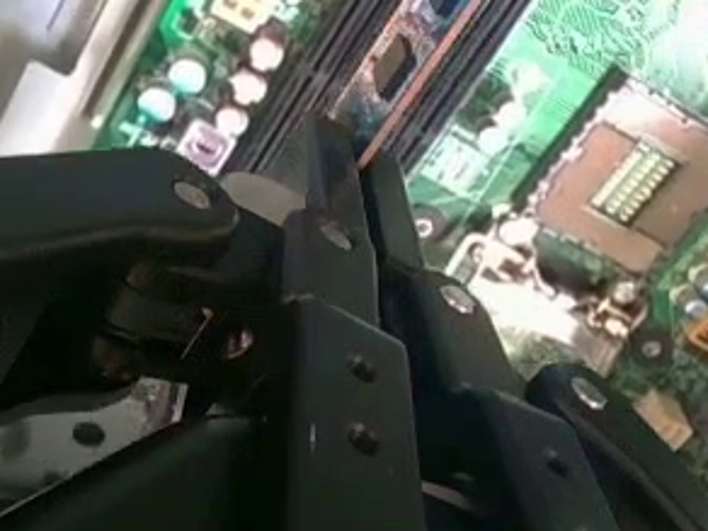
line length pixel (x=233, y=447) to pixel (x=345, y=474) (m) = 0.013
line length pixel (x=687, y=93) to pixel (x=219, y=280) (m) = 0.155
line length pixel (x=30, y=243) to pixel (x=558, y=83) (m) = 0.160
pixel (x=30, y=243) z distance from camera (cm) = 8.7
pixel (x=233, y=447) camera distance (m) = 0.086
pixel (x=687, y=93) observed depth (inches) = 8.9
